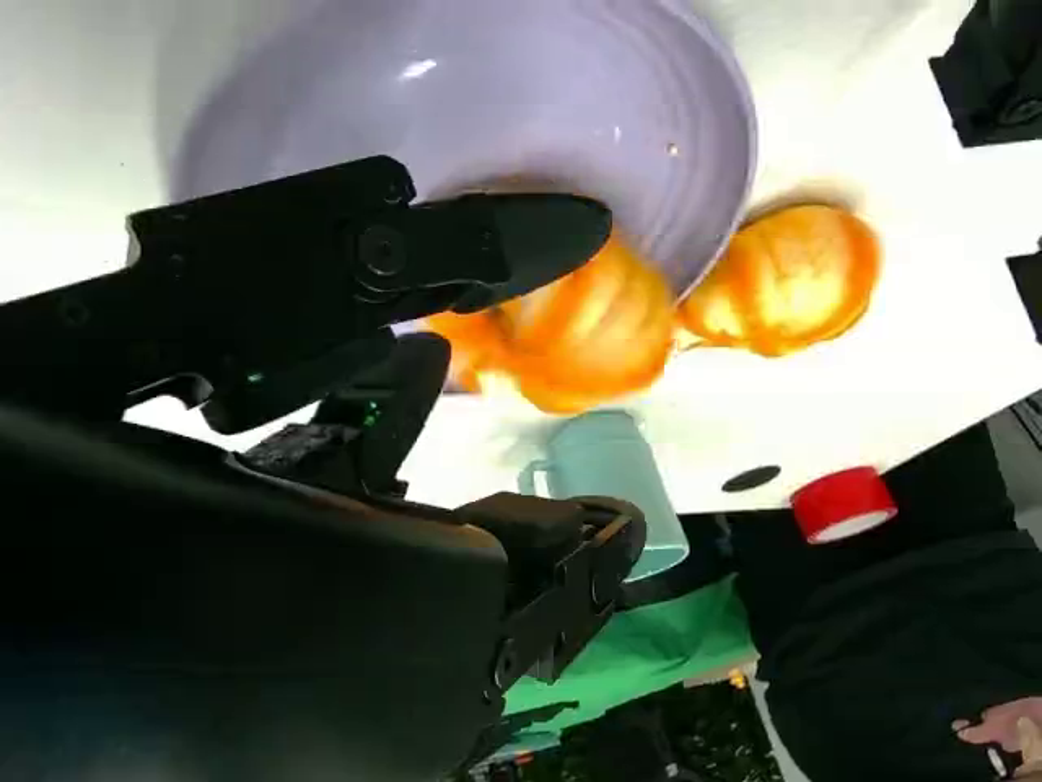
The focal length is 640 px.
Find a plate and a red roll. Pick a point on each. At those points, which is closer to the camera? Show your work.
Plate: at (489, 100), depth ≈ 20.2 cm
Red roll: at (844, 502), depth ≈ 64.9 cm
Comparison: 20.2 < 64.9
Closer to the camera: plate
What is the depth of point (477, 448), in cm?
42.2
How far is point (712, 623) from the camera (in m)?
0.97
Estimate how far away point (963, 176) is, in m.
0.28
